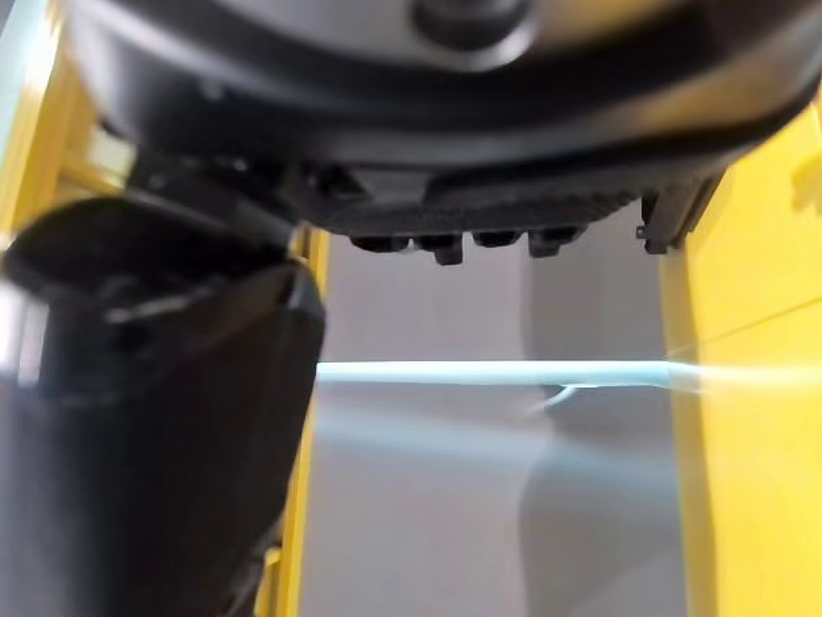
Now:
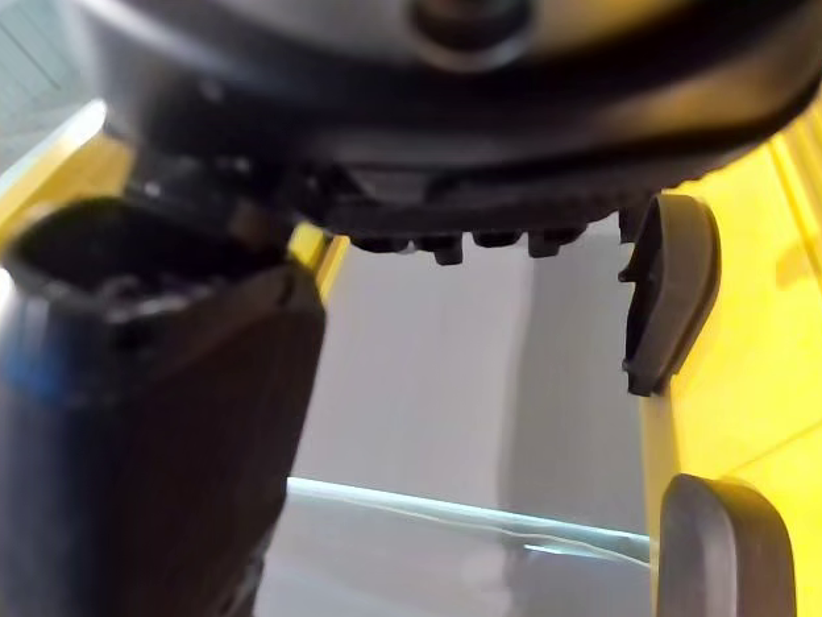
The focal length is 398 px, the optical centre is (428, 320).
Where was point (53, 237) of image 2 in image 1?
on the gripper
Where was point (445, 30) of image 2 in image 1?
on the gripper
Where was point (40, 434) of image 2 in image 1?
on the gripper
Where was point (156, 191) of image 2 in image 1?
on the gripper
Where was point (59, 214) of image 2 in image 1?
on the gripper
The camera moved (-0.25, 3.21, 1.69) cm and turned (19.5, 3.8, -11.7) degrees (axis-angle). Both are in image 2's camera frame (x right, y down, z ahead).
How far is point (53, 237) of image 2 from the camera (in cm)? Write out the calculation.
Match in image 1: it moves with the camera, so can't triangulate
Estimated depth ≈ 5.3 cm
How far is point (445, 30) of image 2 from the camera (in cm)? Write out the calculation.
Match in image 1: it moves with the camera, so can't triangulate
Estimated depth ≈ 4.4 cm
